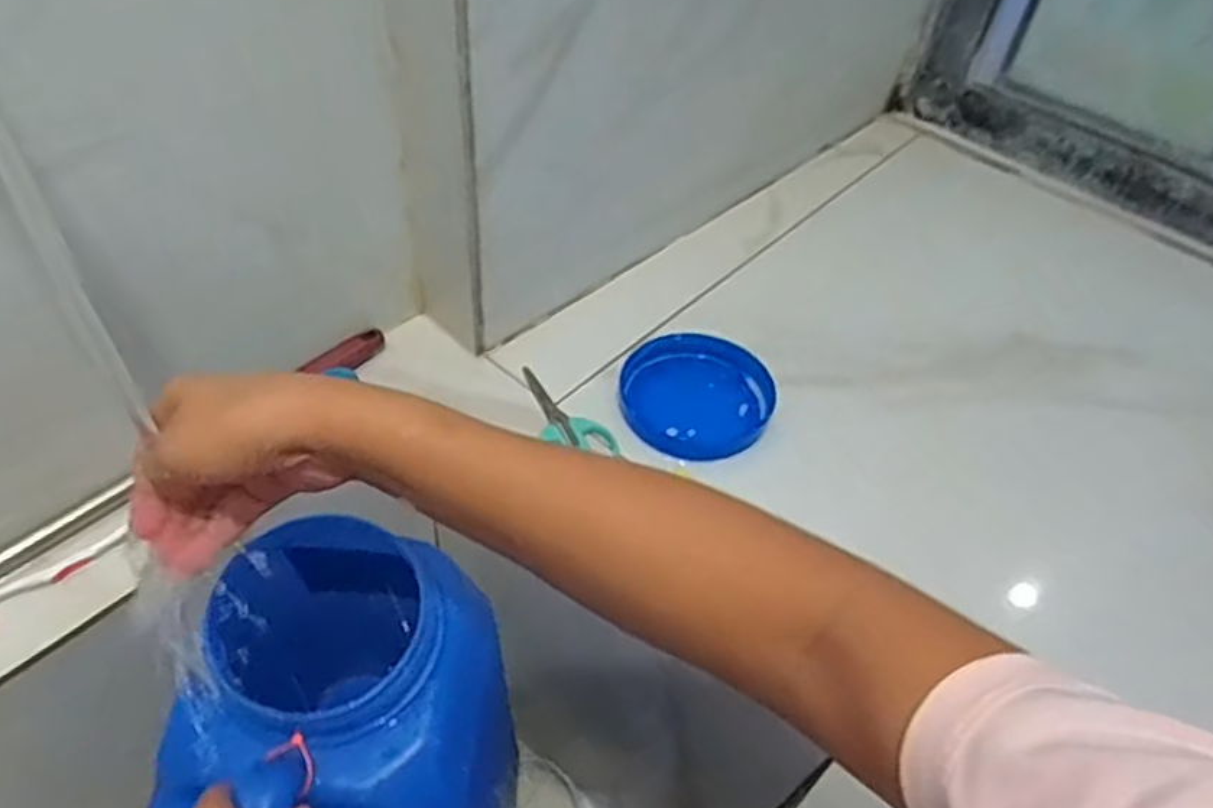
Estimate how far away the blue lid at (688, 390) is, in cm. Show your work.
Edge pixels: (618, 397), (777, 397)
Actual size ≈ 12.8 cm
Size in pixels = 777 − 618 = 159 px
Focal length ≈ 860 px
Distance from the camera = focal length × actual size ÷ size in pixels = 860 × 12.8 ÷ 159 = 69.2 cm
